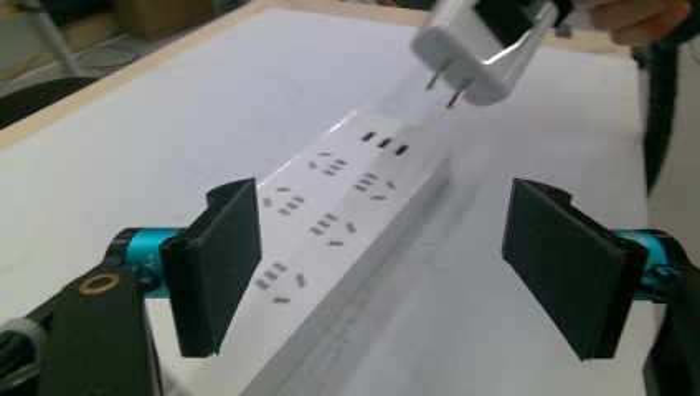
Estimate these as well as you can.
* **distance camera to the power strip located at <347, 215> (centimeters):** 21.1
